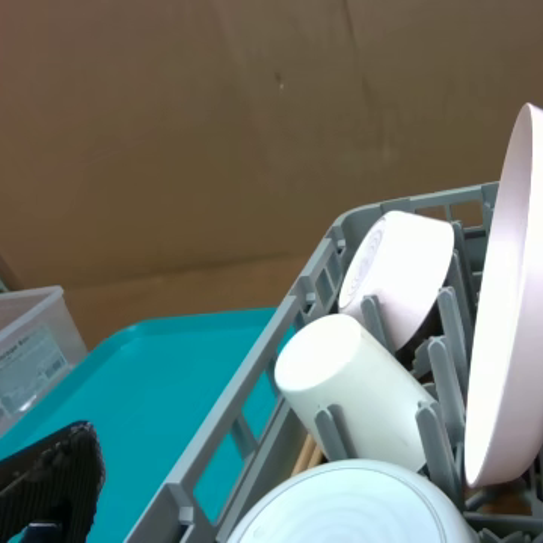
What's the depth of the cup near (335, 370) in this frame? -> The cup near (335, 370) is at a depth of 25.4 cm.
